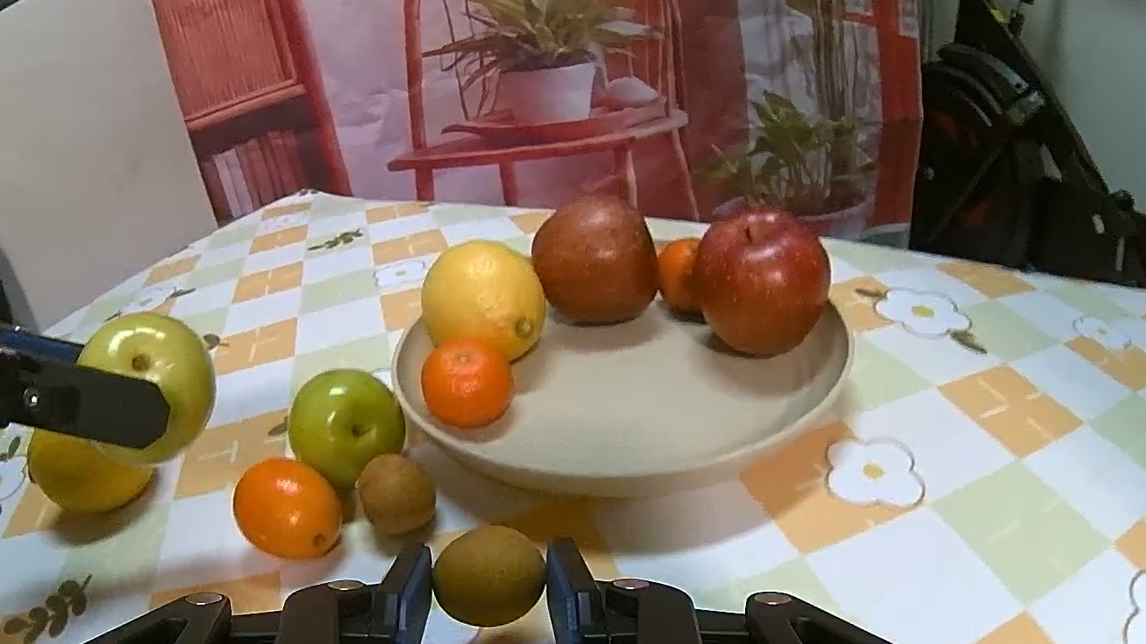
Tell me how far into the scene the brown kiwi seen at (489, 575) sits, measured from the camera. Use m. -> Approx. 0.139 metres.
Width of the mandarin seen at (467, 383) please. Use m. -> Approx. 0.036 metres.
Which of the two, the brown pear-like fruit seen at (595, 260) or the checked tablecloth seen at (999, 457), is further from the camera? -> The brown pear-like fruit.
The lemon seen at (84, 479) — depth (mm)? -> Approx. 240 millimetres.
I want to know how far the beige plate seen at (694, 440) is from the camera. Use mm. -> Approx. 236 millimetres.
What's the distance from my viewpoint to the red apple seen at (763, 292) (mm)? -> Approx. 236 millimetres.
